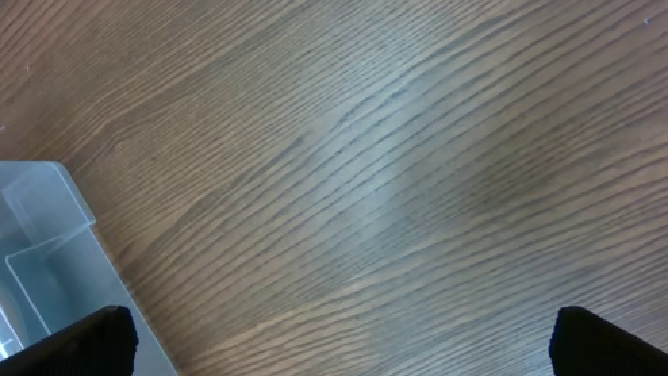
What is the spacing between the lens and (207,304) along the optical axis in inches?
15.51

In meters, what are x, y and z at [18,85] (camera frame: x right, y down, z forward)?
(-0.296, -0.096, 0.406)

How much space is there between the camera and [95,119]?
0.391m

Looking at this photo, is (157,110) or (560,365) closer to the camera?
(560,365)

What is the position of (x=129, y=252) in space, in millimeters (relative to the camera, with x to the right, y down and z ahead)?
(-188, 59, 405)

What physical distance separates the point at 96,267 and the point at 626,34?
469mm

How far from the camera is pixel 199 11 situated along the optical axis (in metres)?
0.352

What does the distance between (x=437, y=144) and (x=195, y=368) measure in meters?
0.296

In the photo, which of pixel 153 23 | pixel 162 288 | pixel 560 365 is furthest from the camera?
pixel 162 288

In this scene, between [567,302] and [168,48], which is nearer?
[567,302]

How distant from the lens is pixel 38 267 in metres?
0.385

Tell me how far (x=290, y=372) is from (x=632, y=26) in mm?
370

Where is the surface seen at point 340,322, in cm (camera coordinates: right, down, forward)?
(0.5, 11.1, 36.7)

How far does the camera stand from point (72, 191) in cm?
40.5

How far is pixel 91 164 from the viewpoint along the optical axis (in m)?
0.400

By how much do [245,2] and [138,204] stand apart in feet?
0.658

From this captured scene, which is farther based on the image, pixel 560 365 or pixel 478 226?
pixel 478 226

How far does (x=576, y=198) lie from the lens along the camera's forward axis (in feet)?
1.014

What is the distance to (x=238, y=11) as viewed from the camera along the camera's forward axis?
34.5cm

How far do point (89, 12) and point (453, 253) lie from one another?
1.207ft

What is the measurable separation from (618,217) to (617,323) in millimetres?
79

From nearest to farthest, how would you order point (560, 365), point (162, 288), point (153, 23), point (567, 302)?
point (560, 365), point (567, 302), point (153, 23), point (162, 288)

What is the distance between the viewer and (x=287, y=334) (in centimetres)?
38.0
